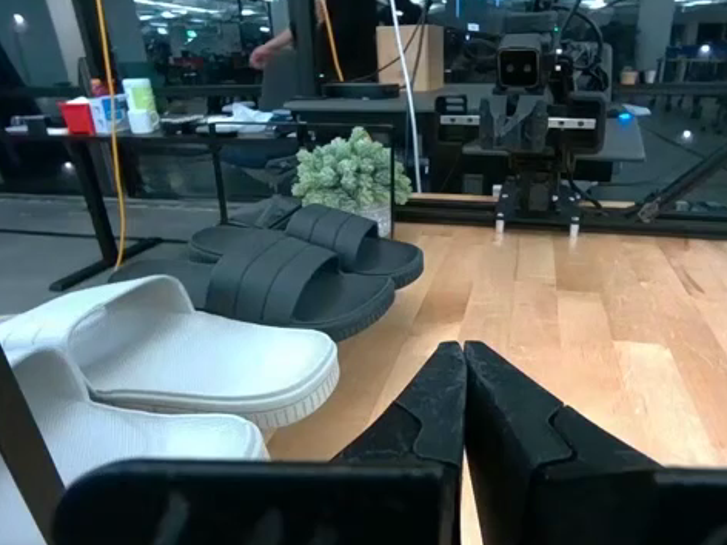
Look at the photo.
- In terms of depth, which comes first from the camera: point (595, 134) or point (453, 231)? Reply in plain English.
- In the depth comparison of point (595, 134) and point (453, 231), the closer one is point (595, 134).
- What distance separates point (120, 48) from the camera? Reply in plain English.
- The distance from the camera to point (120, 48) is 373.9 centimeters.
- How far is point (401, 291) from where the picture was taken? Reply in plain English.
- From where the picture was taken, point (401, 291) is about 56.9 centimeters away.
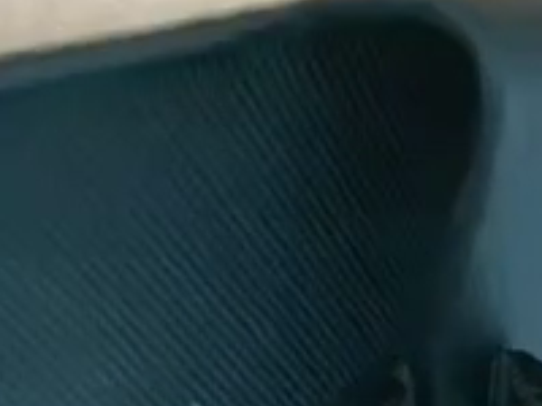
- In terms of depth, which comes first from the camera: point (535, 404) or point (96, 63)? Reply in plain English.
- In the depth comparison of point (535, 404) and point (96, 63), the closer one is point (535, 404).
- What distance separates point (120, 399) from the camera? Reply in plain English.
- The distance from the camera to point (120, 399) is 14.4 centimeters.
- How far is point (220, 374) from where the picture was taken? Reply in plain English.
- From where the picture was taken, point (220, 374) is about 14.5 centimeters away.
